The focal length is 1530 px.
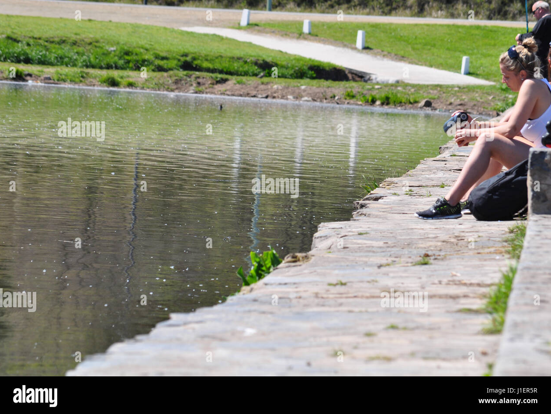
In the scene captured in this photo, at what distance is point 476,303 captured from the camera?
7887mm

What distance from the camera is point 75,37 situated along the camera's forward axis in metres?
64.4

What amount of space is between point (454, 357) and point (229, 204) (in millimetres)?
11892

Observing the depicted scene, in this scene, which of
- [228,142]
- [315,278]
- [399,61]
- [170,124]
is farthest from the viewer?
[399,61]

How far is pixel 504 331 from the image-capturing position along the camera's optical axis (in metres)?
6.34

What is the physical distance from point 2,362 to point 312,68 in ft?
180

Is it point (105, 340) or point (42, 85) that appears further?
point (42, 85)

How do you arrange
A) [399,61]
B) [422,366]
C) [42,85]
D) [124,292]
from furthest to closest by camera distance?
[399,61]
[42,85]
[124,292]
[422,366]

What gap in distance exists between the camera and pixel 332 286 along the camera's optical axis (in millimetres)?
9062

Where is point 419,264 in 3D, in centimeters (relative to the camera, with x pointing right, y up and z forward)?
(94, -37, 995)

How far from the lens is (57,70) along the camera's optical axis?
5672 centimetres

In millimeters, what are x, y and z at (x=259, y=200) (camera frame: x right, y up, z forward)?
(-200, 84, 18953)

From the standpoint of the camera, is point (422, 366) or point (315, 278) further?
point (315, 278)

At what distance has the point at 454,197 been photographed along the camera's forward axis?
43.5 feet

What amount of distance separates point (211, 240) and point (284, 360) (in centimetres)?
826

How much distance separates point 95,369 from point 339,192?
46.9 ft

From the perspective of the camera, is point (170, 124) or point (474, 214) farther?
point (170, 124)

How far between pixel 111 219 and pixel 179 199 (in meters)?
2.52

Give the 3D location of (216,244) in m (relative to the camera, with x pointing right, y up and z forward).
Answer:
(-0.57, -0.36, 14.63)

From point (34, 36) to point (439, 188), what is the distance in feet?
156

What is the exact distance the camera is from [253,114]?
4284cm

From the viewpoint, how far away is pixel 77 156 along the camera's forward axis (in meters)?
24.0

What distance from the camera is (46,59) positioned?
197 feet
